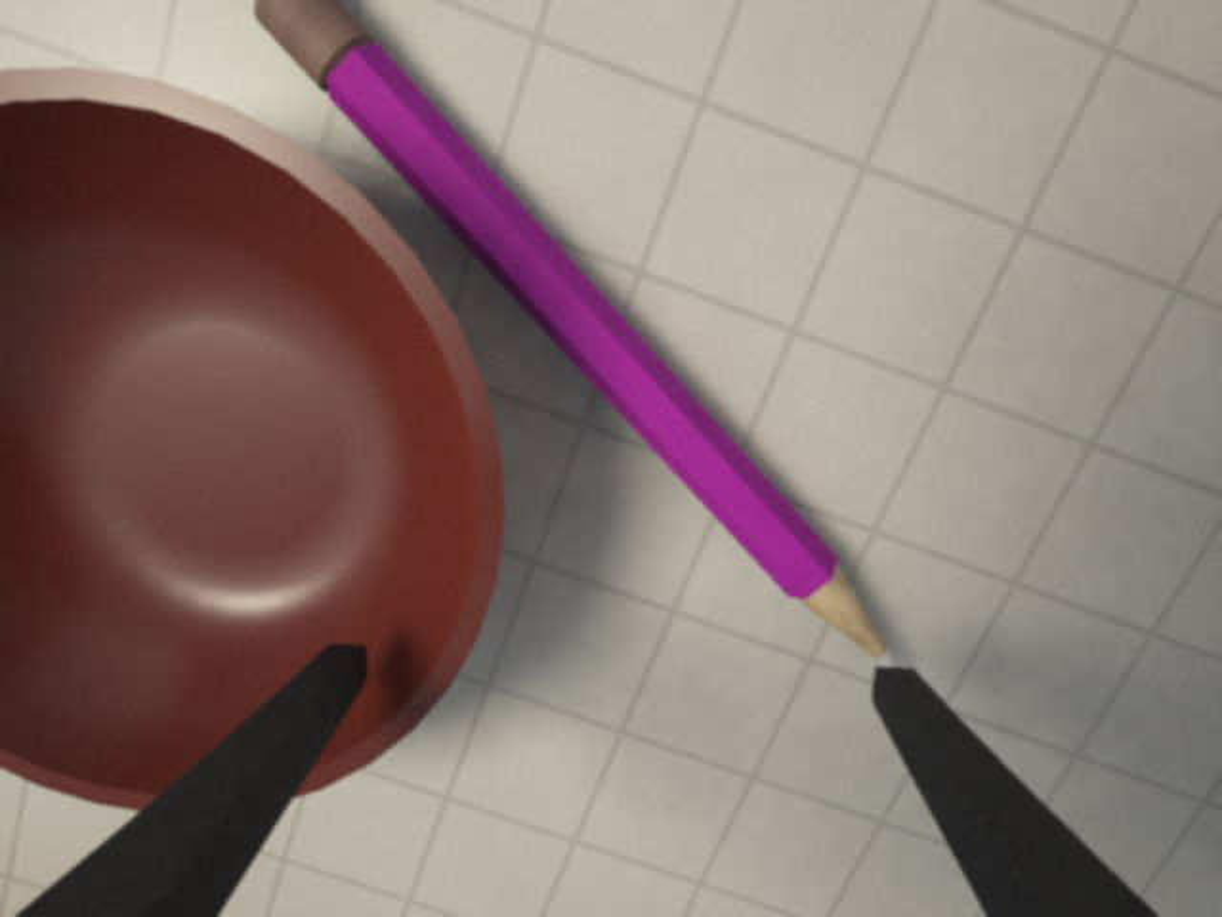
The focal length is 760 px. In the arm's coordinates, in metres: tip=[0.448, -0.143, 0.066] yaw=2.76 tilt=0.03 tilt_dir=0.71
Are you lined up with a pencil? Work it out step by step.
Pencil: at (564, 304)
Where the gripper would land: (622, 599)
Error right in the image ≈ -0.010 m
Error up in the image ≈ 0.047 m
Image right, in the arm's axes = (cos(yaw), sin(yaw)) = (cos(2.76), sin(2.76)) = (-0.928, 0.372)
Image up, in the arm's axes = (-sin(yaw), cos(yaw)) = (-0.372, -0.928)
Move = error right × image right + error up × image up = -0.010 × (-0.928, 0.372) + 0.047 × (-0.372, -0.928) = (-0.008, -0.047) m
New position = tip + move = (0.448, -0.143) + (-0.008, -0.047) = (0.440, -0.190) m
Length of the move = √((-0.008)² + (-0.047)²) = 0.048 m
Lined up (within 0.02 m)? 0.048 ≥ 0.02, so no
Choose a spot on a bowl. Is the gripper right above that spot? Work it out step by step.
Bowl: at (216, 442)
Where the gripper would land: (622, 599)
Error right in the image ≈ -0.061 m
Error up in the image ≈ 0.024 m
Image right, in the arm's axes = (cos(yaw), sin(yaw)) = (cos(2.76), sin(2.76)) = (-0.928, 0.372)
Image up, in the arm's axes = (-sin(yaw), cos(yaw)) = (-0.372, -0.928)
Move = error right × image right + error up × image up = -0.061 × (-0.928, 0.372) + 0.024 × (-0.372, -0.928) = (0.048, -0.045) m
New position = tip + move = (0.448, -0.143) + (0.048, -0.045) = (0.496, -0.188) m
Length of the move = √(0.048² + (-0.045)²) = 0.066 m
Lined up (within 0.02 m)? 0.066 ≥ 0.02, so no
